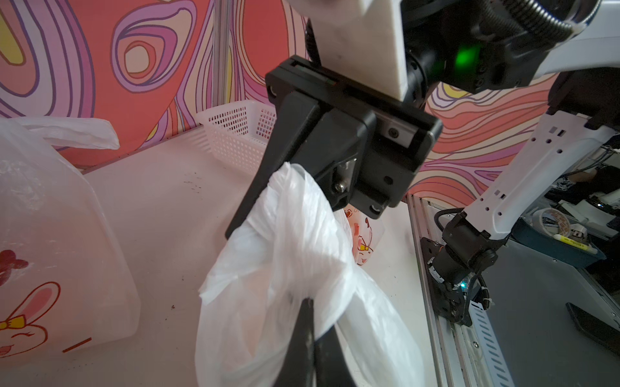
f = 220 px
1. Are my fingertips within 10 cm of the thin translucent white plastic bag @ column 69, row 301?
no
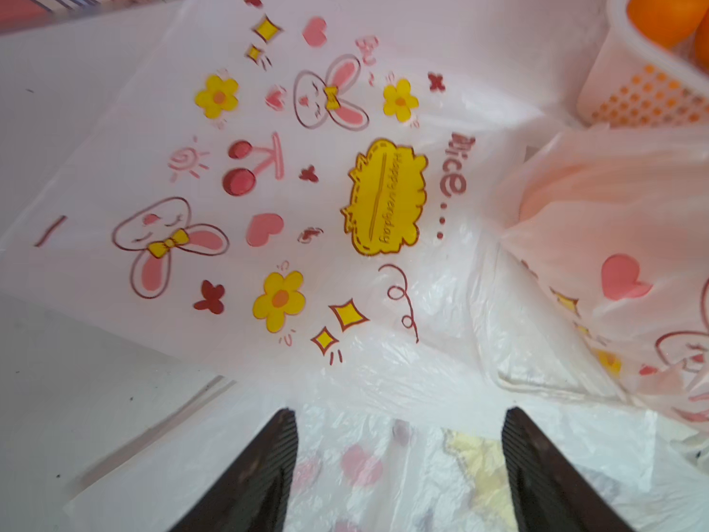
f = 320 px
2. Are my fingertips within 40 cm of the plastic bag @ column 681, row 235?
yes
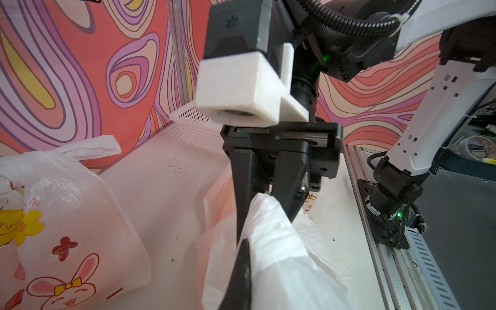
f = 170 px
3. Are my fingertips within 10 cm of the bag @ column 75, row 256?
no
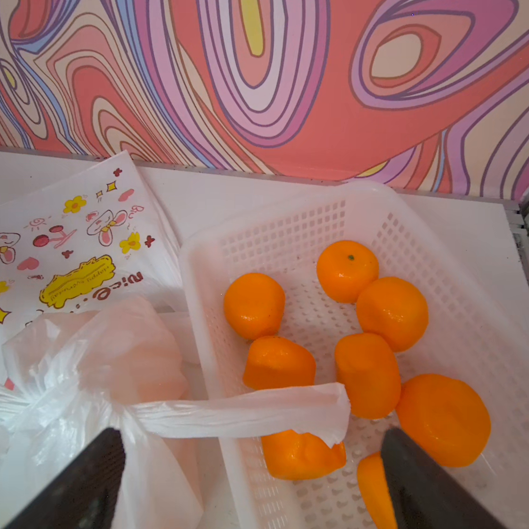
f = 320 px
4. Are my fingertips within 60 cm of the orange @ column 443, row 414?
yes
